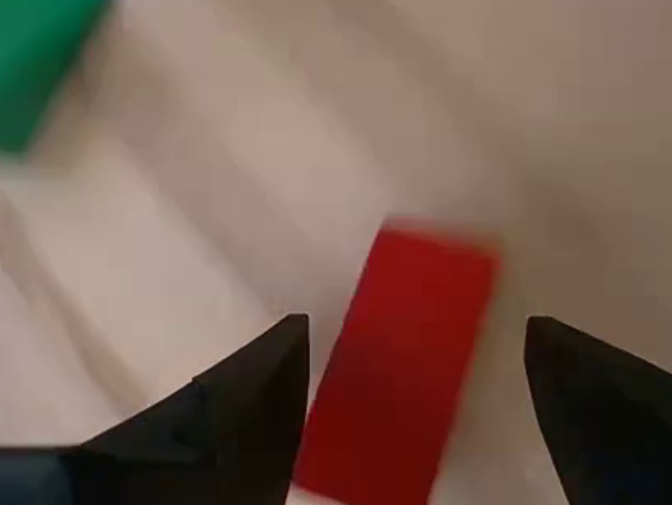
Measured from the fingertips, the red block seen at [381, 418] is 0.7 inches away.
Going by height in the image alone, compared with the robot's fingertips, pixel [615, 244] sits higher.
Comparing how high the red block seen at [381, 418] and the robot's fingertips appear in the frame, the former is lower.
